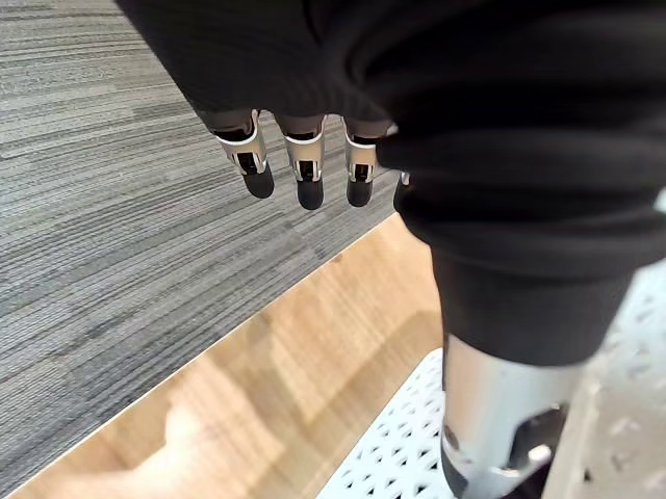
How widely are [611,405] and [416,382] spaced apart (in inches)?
4.28

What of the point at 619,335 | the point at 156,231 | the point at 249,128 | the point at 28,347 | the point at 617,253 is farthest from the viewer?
the point at 156,231

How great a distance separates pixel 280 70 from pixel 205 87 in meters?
0.026

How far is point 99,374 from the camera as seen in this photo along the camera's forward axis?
47.2 centimetres

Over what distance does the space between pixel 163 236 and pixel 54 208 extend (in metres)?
0.172

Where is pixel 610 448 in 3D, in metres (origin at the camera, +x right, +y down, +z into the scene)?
(0.124, 0.088, 0.142)

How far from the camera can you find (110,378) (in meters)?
0.477

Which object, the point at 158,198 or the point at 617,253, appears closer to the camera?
the point at 617,253

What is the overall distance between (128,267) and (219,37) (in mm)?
607

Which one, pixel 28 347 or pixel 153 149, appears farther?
pixel 153 149

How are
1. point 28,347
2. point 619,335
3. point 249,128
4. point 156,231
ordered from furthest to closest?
1. point 156,231
2. point 28,347
3. point 619,335
4. point 249,128

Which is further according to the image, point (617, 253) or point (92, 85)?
point (92, 85)

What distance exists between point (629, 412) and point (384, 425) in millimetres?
129

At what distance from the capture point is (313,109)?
0.083 metres

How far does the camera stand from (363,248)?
304 millimetres

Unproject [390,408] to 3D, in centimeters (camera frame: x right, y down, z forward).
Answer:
(3.4, 10.5, 22.0)

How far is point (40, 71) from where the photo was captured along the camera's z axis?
0.620 m

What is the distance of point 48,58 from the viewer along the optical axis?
638 millimetres

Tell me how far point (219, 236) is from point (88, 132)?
0.323 metres

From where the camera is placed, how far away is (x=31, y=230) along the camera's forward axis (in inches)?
19.82

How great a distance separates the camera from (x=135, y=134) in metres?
0.662

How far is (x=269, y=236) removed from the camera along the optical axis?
716 mm

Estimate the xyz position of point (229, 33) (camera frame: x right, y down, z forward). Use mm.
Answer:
(-22, -44, 60)
